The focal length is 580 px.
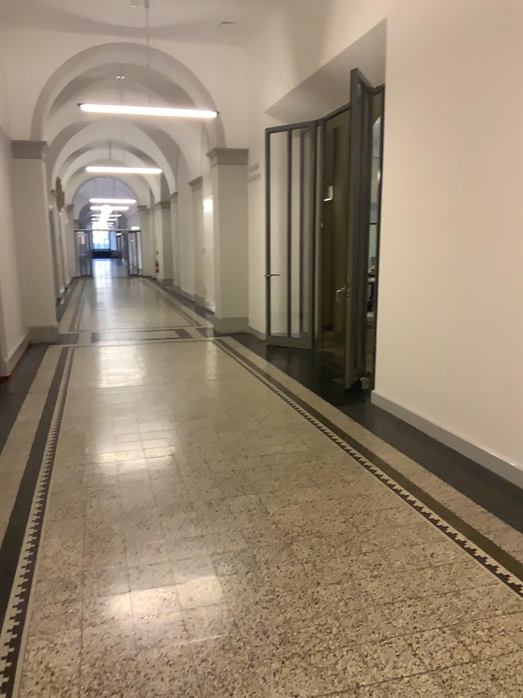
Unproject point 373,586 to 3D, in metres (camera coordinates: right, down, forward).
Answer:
(0.50, 1.09, 2.58)

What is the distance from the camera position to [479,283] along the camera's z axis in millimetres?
3891

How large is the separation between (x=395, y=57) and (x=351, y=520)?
12.6ft

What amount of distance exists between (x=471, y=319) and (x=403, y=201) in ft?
4.38

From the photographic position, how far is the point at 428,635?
225 cm

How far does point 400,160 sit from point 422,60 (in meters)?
0.76

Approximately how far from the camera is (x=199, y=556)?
9.30 feet

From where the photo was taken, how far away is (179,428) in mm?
4695

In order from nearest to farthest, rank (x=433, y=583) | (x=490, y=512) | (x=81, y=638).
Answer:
1. (x=81, y=638)
2. (x=433, y=583)
3. (x=490, y=512)

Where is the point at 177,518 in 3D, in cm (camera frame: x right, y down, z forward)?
(-46, 98, 322)

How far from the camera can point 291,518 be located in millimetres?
3215

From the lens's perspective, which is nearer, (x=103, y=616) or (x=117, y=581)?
(x=103, y=616)

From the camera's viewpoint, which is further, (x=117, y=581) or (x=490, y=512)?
(x=490, y=512)

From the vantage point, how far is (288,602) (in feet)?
8.10

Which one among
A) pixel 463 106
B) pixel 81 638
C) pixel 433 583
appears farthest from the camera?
pixel 463 106

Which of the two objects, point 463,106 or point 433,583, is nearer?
point 433,583

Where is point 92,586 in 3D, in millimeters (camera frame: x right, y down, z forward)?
(-747, 1090, 2580)

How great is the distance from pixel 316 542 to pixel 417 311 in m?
2.40

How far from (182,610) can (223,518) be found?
831 mm

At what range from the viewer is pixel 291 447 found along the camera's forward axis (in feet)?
14.1

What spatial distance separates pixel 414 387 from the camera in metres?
4.83

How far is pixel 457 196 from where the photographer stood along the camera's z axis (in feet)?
13.4

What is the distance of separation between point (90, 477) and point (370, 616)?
210cm
